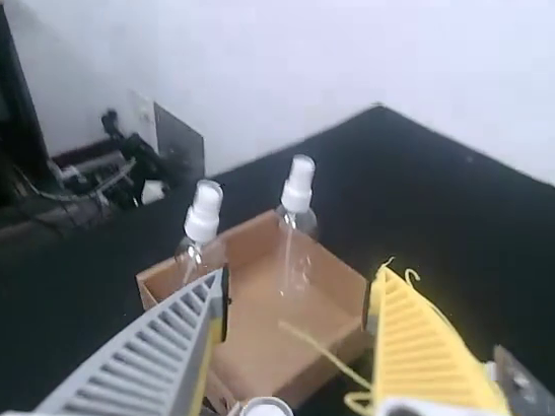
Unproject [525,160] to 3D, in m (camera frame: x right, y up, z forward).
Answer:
(0.350, 0.067, 0.655)

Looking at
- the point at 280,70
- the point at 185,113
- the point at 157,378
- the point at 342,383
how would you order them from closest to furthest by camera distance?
1. the point at 157,378
2. the point at 342,383
3. the point at 280,70
4. the point at 185,113

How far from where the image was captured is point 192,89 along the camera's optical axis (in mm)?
1220

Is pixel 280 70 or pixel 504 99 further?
pixel 280 70

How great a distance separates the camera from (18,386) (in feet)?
1.332

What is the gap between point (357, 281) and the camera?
434 mm

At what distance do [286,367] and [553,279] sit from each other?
306 millimetres

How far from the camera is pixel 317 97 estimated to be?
35.59 inches

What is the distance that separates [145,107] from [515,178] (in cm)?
116.9

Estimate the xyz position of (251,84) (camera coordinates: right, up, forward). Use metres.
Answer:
(-0.060, 0.278, 1.032)

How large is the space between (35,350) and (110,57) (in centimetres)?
127.0

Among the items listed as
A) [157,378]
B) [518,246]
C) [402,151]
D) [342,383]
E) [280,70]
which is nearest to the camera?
[157,378]

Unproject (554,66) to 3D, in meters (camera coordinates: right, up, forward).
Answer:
(0.344, 0.176, 0.571)

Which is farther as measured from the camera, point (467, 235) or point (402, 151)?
point (402, 151)

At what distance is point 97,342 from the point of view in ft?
1.445

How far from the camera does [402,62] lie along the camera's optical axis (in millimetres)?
729

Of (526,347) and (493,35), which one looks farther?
(493,35)

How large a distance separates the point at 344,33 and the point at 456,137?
0.845 feet

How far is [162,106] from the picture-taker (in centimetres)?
138.3

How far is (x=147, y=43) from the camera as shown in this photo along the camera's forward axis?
4.183 feet

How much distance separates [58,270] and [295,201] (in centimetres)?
28.0

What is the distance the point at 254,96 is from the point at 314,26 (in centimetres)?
26.2

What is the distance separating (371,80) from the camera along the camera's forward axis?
788 mm
